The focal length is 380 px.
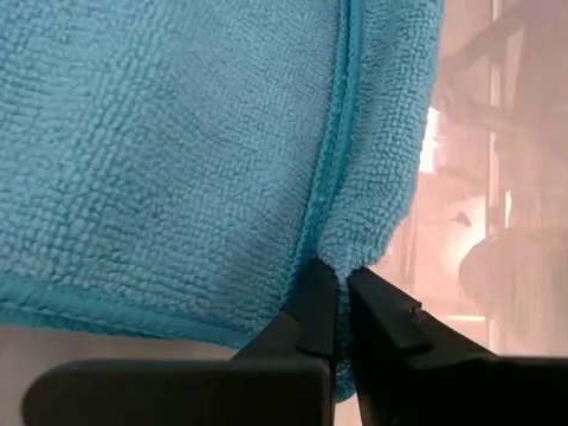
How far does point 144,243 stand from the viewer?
0.302 ft

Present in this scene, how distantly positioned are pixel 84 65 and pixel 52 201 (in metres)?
0.032

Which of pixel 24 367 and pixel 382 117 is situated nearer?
pixel 24 367

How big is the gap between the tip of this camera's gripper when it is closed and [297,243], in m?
0.016

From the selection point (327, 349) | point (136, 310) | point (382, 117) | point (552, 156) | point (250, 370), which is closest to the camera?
point (250, 370)

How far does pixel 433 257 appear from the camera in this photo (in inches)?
5.82

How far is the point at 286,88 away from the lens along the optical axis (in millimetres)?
121

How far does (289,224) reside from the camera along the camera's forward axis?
0.375ft

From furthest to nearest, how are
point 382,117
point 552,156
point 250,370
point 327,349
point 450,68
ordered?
point 552,156 → point 450,68 → point 382,117 → point 327,349 → point 250,370

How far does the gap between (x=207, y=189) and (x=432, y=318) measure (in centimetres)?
6.3

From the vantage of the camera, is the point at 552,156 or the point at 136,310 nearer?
the point at 136,310

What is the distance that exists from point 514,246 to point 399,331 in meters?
0.146

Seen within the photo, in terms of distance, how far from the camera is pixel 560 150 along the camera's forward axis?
21.3 centimetres

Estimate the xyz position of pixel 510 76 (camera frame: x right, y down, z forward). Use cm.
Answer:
(11.9, -7.2, 19.5)

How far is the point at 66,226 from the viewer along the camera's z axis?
83 mm

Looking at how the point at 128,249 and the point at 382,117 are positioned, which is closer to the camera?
the point at 128,249

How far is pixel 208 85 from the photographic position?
0.106 meters

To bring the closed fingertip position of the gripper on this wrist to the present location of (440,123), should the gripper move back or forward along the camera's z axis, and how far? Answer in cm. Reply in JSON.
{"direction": "forward", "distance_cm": 5.1}

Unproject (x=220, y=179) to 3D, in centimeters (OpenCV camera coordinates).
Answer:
(-1.7, -0.9, 10.5)

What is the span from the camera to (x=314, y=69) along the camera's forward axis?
0.127 meters

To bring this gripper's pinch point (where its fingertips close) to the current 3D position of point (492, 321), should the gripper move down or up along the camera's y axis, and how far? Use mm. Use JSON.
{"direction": "down", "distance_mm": 27}

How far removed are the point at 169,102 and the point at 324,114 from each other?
0.168 ft

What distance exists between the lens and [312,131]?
12.4cm

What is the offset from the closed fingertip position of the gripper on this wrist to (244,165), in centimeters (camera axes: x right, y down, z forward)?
(-2.6, -3.4, 0.1)

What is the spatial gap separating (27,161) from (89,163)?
0.037ft

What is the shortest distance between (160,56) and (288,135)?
42 mm

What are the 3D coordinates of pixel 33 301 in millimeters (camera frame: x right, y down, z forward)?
(-50, 18, 78)
